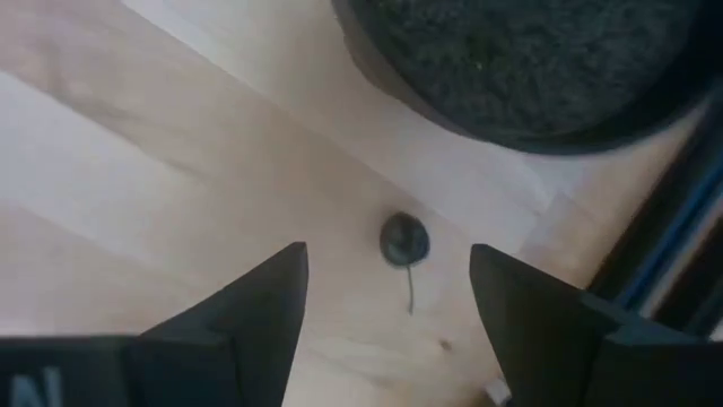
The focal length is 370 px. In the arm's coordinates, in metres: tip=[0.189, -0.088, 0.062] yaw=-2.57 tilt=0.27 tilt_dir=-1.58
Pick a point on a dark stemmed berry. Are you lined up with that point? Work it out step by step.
Dark stemmed berry: at (403, 240)
Where the gripper would land: (363, 217)
Offset right in the image ≈ 0.021 m
Offset up in the image ≈ -0.011 m
Image right, in the arm's axes = (cos(yaw), sin(yaw)) = (cos(-2.57), sin(-2.57)) = (-0.841, -0.541)
Image up, in the arm's axes = (-sin(yaw), cos(yaw)) = (0.541, -0.841)
Move = offset right · image right + offset up · image up = 0.021 · (-0.841, -0.541) + (-0.011) · (0.541, -0.841) = (-0.024, -0.002) m
Goal = tip + move = (0.189, -0.088) + (-0.024, -0.002) = (0.165, -0.090) m
Length of the move = √((-0.024)² + (-0.002)²) = 0.024 m
Lined up (within 0.02 m)? 0.024 ≥ 0.02, so no
